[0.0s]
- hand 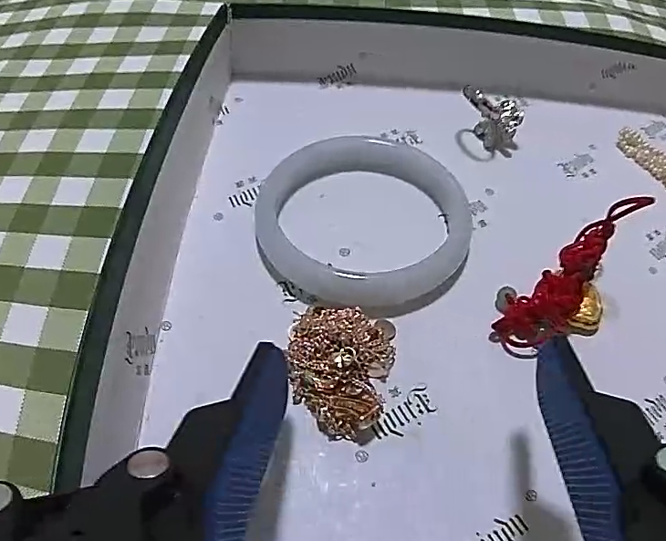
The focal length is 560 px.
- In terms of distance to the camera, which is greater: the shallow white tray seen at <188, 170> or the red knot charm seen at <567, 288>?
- the shallow white tray
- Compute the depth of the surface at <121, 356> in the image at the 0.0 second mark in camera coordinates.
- 13.2 centimetres
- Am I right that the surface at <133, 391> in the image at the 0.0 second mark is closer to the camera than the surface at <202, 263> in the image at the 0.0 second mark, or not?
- yep
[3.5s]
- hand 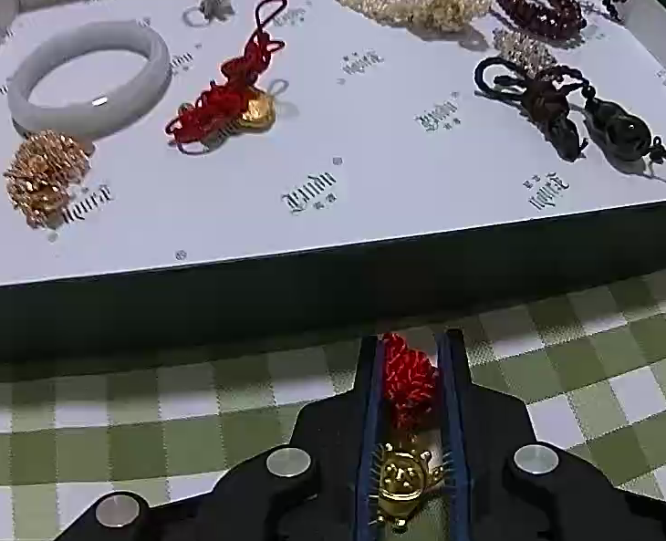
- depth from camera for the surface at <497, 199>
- 17.4 centimetres
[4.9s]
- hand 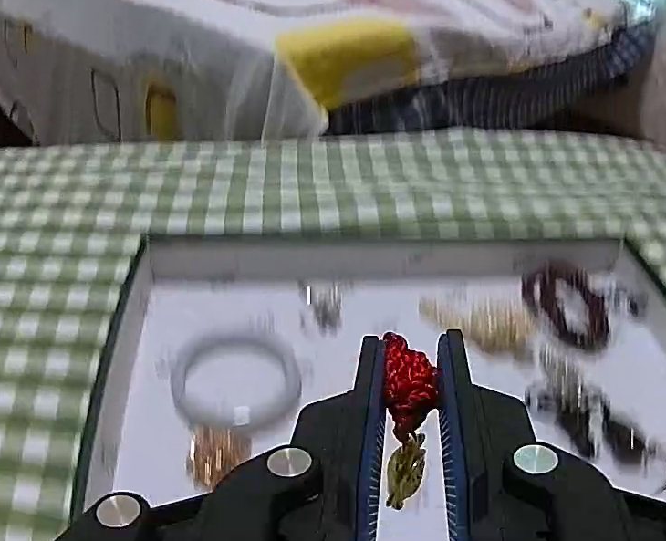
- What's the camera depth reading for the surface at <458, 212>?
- 42.1 centimetres
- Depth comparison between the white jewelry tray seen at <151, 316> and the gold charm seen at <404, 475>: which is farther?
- the white jewelry tray
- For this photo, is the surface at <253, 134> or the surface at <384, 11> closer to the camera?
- the surface at <253, 134>
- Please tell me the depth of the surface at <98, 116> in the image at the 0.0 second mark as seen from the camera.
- 22.1 centimetres
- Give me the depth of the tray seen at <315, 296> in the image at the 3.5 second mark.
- 12.9 centimetres
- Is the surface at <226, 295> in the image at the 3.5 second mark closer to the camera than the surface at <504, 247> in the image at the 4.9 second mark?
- yep
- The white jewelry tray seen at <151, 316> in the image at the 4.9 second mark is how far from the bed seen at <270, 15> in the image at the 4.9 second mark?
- 47.8 centimetres
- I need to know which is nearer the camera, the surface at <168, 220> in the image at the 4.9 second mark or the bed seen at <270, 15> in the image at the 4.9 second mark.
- the surface at <168, 220> in the image at the 4.9 second mark
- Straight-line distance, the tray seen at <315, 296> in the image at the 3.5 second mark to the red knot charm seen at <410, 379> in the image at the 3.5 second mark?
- 2.9 centimetres
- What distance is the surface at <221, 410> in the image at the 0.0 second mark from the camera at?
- 9.5 centimetres
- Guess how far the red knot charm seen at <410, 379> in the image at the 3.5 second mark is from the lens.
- 12.2 centimetres
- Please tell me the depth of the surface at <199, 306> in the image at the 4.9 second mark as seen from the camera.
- 34.2 centimetres
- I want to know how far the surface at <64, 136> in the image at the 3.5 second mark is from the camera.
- 17.8 centimetres
